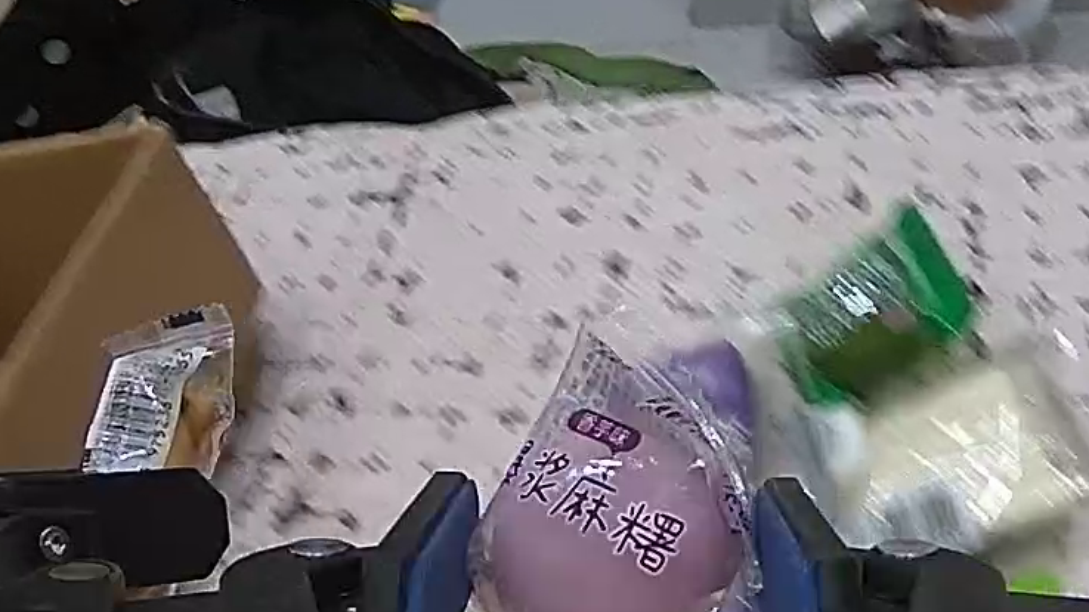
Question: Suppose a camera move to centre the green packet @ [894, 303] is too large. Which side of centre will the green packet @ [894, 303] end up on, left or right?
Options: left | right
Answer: left

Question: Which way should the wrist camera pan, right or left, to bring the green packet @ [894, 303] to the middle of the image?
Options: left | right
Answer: right

